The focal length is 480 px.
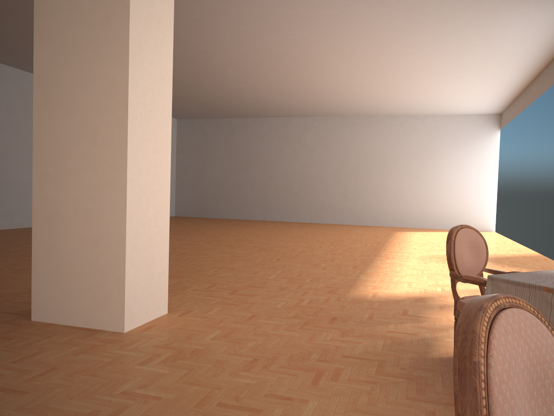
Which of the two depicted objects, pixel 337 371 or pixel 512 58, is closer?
pixel 337 371

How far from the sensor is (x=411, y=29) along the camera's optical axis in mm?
8291

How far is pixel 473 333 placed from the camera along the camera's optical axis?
33.8 inches

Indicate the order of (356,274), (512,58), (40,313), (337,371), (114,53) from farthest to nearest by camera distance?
(512,58) → (356,274) → (40,313) → (114,53) → (337,371)

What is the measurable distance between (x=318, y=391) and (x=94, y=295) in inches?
79.0

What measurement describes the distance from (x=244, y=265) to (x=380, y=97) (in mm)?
8755

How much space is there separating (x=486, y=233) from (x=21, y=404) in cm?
1556

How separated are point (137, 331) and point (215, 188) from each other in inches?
622

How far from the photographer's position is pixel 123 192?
367cm

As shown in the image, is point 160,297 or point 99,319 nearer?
point 99,319

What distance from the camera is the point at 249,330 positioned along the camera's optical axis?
3893 mm

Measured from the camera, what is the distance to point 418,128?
17.0 m

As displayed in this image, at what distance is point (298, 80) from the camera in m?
12.4

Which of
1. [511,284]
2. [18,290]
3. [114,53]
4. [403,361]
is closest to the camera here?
[511,284]

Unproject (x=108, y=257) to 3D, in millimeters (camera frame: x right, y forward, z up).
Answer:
(-1311, 3733, -336)

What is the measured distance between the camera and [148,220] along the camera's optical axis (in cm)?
397

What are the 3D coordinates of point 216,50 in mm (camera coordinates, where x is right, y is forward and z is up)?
(-1252, 9867, 3364)

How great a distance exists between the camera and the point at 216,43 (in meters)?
9.39

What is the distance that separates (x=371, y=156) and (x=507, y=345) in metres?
17.1

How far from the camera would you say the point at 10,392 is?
259 centimetres

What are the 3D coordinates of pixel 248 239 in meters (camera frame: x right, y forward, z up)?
(-0.67, 11.32, -0.60)

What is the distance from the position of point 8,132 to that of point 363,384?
38.9 ft

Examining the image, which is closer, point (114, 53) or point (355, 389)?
point (355, 389)
